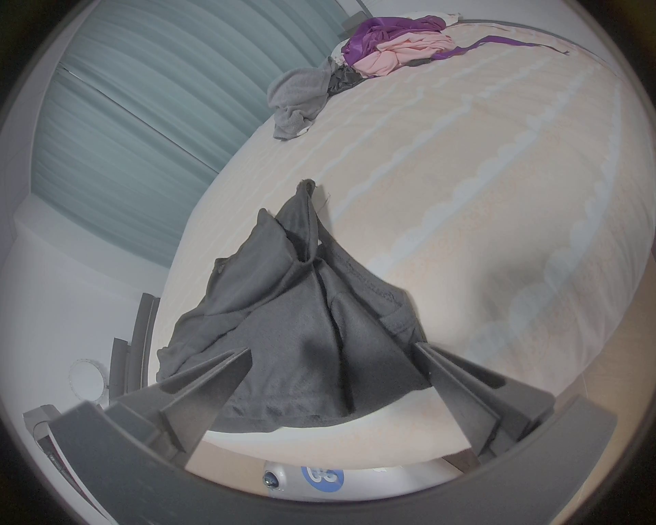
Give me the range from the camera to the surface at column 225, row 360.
around 0.07 metres
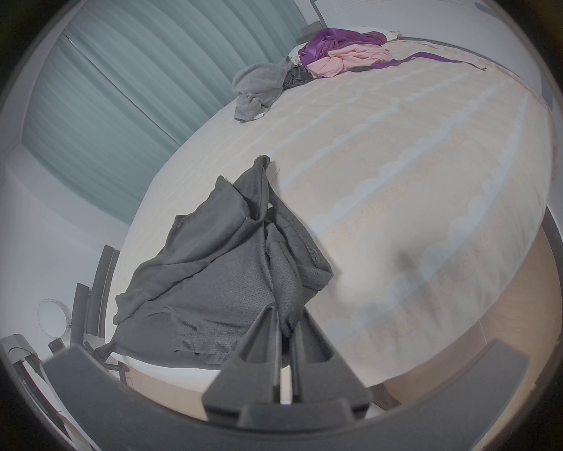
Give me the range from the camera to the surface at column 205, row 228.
around 0.19 metres
